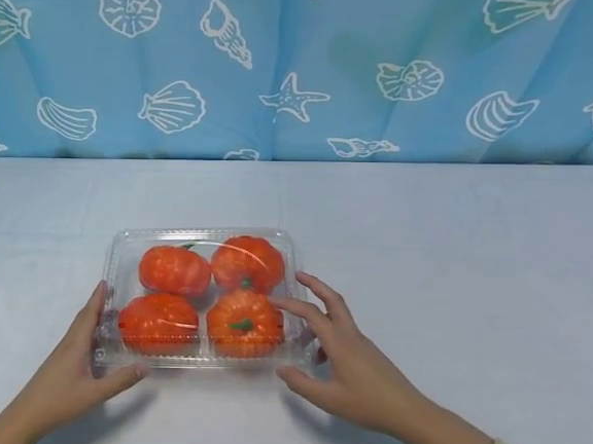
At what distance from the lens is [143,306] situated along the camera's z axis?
538 mm

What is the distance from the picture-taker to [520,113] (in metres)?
0.759

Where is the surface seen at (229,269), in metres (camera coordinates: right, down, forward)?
(-0.073, 0.058, 0.566)

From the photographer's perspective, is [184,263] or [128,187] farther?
[128,187]

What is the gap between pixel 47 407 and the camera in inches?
16.97

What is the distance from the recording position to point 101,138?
0.714 metres

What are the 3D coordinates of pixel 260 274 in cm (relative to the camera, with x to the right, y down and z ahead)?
(-4.0, 6.2, 56.4)

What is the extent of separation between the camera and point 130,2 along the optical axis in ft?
1.793

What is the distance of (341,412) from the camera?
0.473 m

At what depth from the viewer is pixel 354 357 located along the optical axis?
48.7 centimetres

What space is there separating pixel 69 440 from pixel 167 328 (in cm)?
15.6

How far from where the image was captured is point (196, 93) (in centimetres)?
68.1

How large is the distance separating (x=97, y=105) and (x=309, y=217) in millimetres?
347

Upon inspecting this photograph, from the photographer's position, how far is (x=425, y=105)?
0.716 m

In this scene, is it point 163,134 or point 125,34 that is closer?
point 125,34

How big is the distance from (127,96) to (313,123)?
0.874ft

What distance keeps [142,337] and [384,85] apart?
44.5 cm

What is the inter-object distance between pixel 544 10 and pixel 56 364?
664 mm

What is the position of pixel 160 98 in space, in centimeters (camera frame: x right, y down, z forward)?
(-18.3, -18.8, 66.9)

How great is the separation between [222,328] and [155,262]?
4.15 inches
